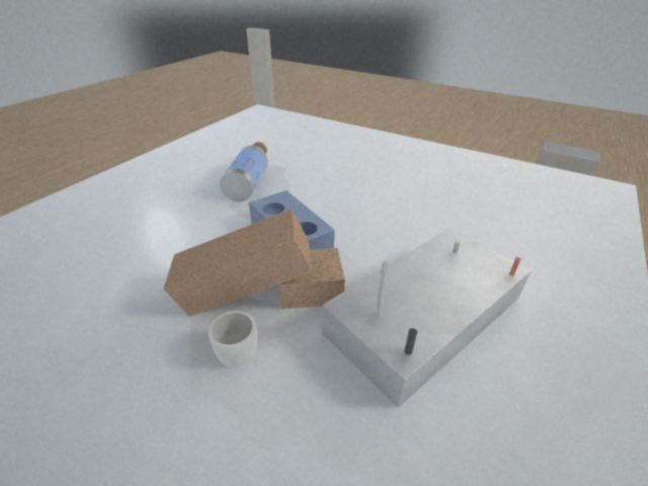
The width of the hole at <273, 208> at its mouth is 32 millimetres.
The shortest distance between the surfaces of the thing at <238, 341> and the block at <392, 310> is 68 millimetres.
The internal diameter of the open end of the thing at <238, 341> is 39 millimetres.
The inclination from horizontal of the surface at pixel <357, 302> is 0°.
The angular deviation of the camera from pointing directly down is 52°.
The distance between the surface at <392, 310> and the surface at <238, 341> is 162 millimetres.
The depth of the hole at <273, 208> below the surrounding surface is 10 millimetres.
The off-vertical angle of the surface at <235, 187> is 0°.
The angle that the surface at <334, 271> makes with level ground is 0°.
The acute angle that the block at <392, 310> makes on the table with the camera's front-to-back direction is 50°.
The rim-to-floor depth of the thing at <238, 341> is 29 millimetres.
